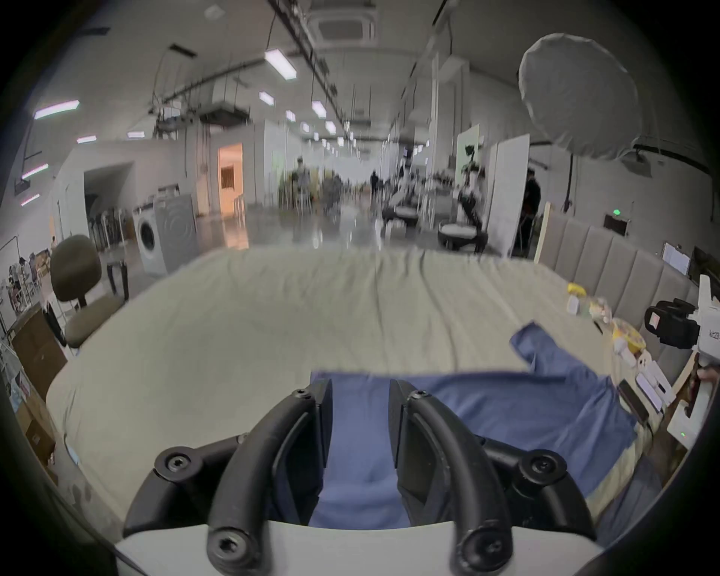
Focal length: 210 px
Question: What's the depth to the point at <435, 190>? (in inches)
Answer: ~154.0 inches.

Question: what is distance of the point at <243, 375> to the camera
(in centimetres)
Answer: ~33.2 centimetres.

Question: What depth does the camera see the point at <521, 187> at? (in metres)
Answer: ~2.051 metres.

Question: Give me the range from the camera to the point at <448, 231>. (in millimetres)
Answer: ~2731 millimetres.

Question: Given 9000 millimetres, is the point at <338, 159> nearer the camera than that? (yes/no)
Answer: Yes.

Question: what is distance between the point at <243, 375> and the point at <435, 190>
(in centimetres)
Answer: ~453.9 centimetres.

